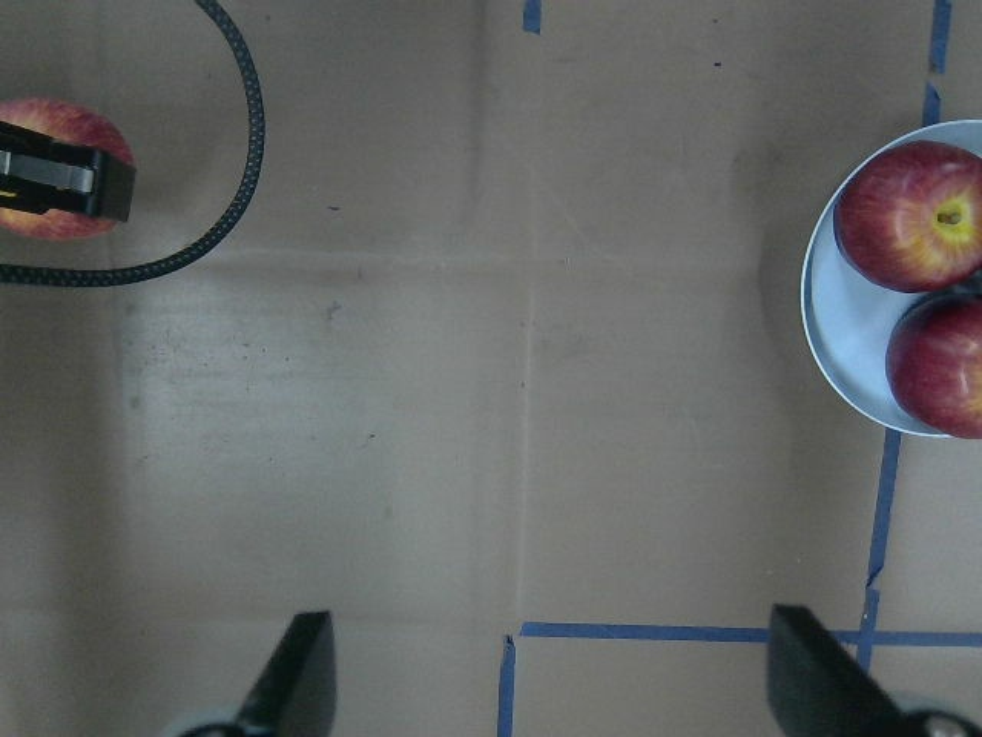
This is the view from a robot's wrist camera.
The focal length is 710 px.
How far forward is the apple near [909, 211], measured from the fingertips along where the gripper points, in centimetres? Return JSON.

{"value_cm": 21.0}

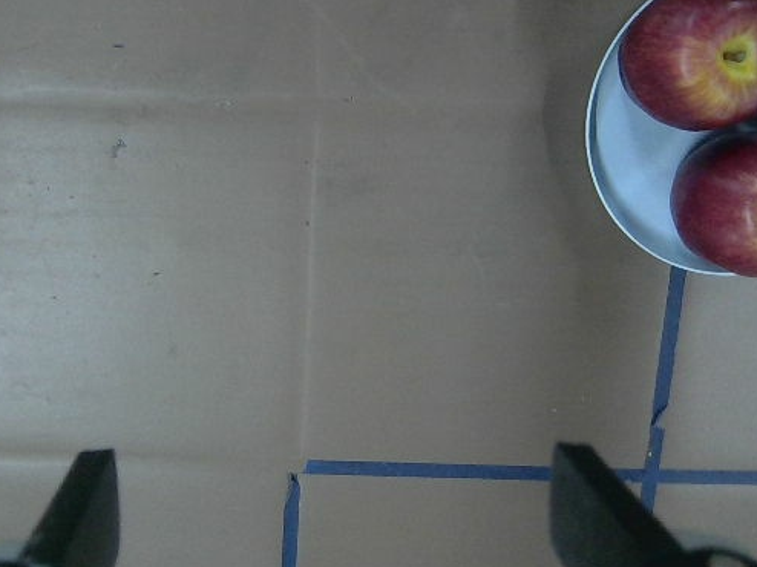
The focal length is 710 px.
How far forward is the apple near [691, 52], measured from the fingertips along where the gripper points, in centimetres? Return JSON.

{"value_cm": 20.9}

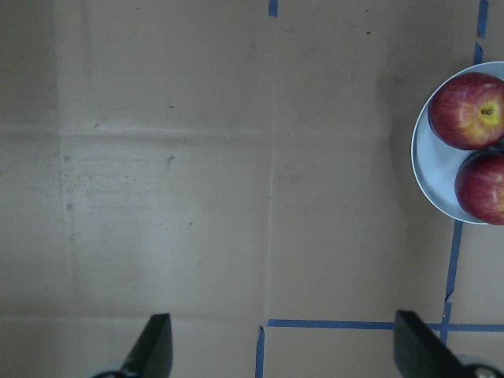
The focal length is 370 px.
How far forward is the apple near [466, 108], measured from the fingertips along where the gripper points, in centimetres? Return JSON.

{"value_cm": 21.0}

